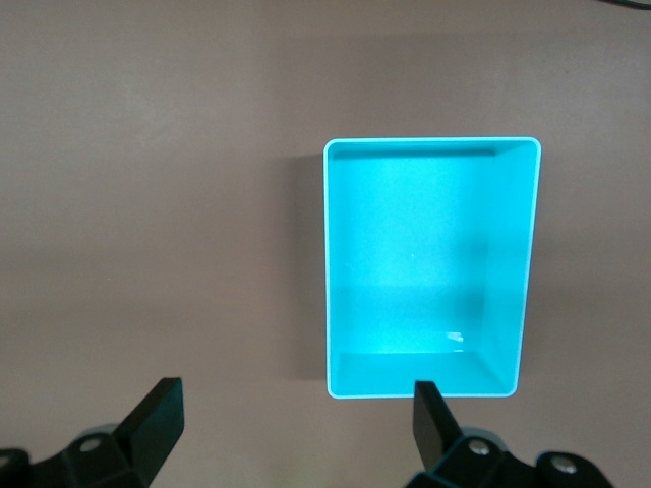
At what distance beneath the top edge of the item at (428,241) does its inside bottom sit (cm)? 9.1 centimeters
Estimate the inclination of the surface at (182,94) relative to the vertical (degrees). 90°
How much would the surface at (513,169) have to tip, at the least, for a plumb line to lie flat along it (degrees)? 4°
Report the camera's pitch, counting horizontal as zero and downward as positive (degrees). 78°
